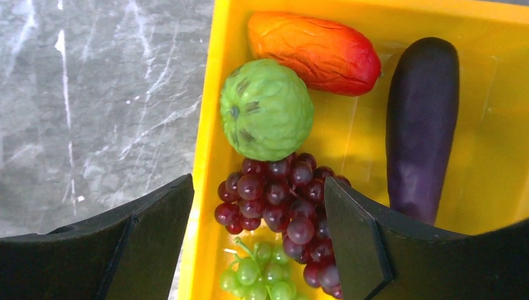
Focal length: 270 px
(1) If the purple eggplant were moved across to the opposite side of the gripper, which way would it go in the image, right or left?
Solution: left
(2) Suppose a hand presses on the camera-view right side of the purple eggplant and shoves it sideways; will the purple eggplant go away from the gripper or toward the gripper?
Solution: toward the gripper
